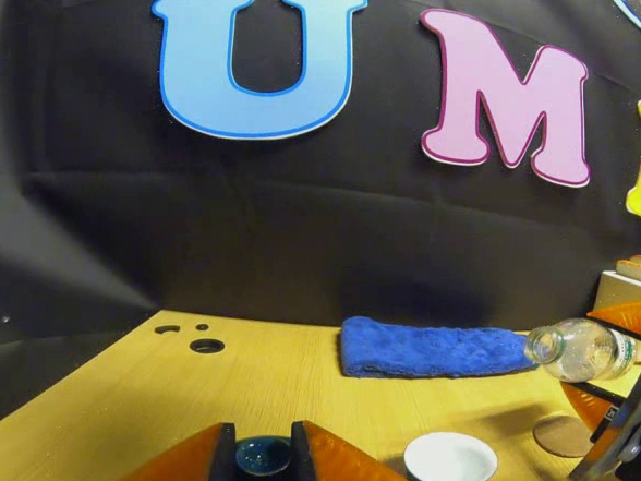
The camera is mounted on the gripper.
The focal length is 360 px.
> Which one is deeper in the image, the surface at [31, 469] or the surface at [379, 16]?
surface at [379, 16]
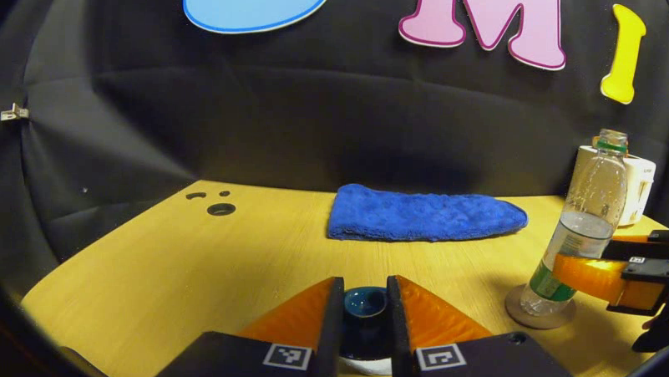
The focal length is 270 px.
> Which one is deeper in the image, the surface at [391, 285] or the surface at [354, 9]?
surface at [354, 9]
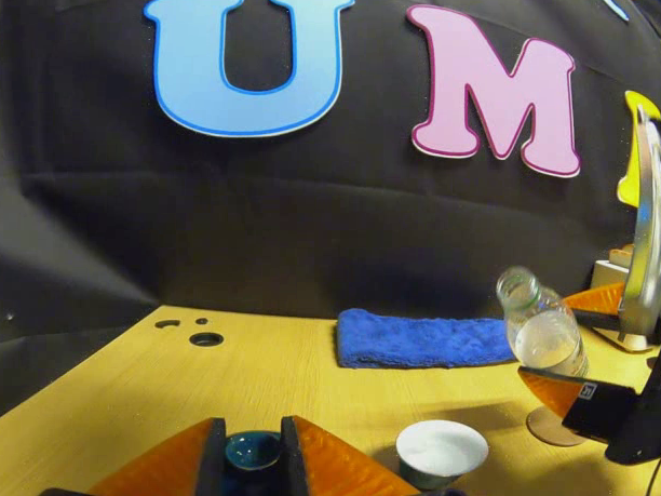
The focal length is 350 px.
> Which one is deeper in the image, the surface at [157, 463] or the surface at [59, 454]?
surface at [59, 454]
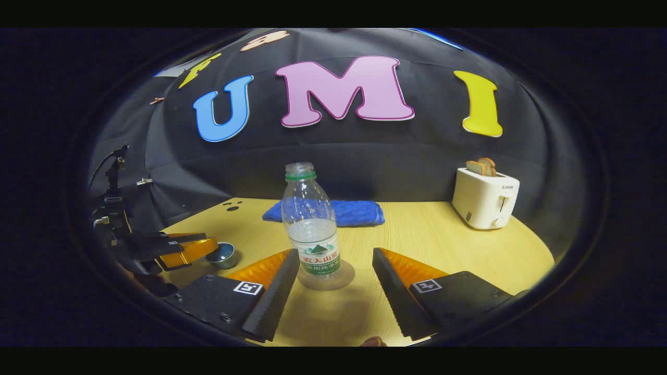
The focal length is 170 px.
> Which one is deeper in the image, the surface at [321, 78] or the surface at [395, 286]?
surface at [321, 78]
